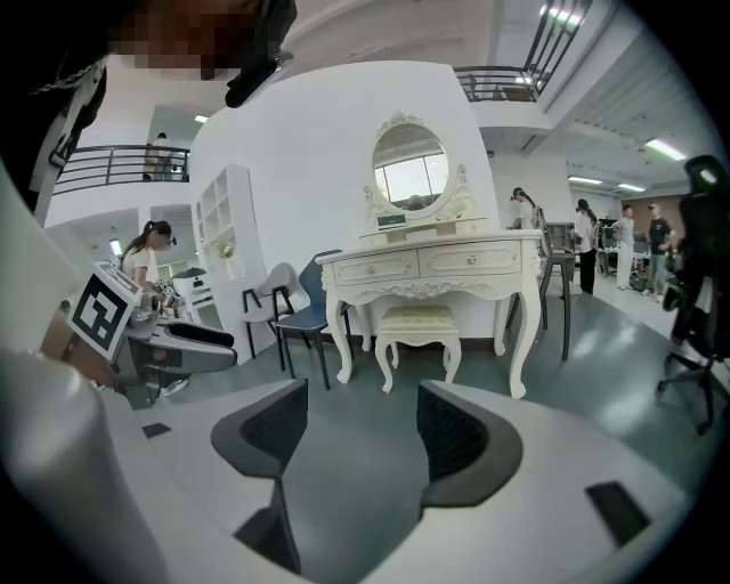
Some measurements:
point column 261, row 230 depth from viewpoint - 1.423 m.
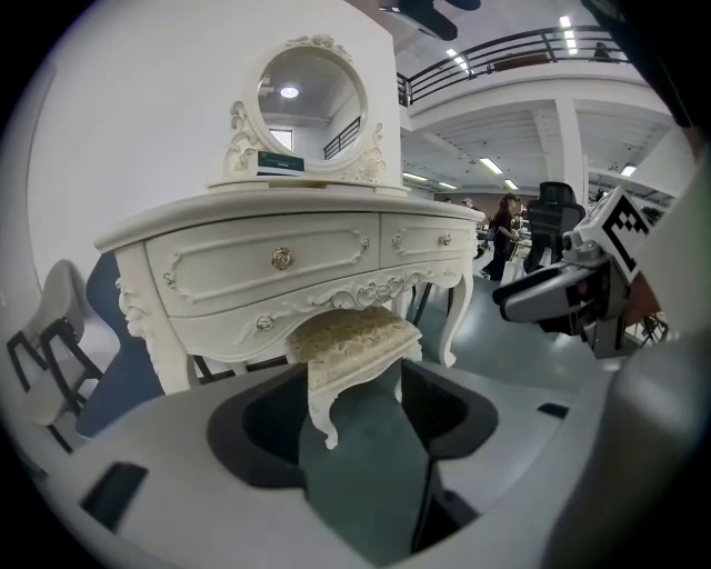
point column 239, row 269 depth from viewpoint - 0.196 m.
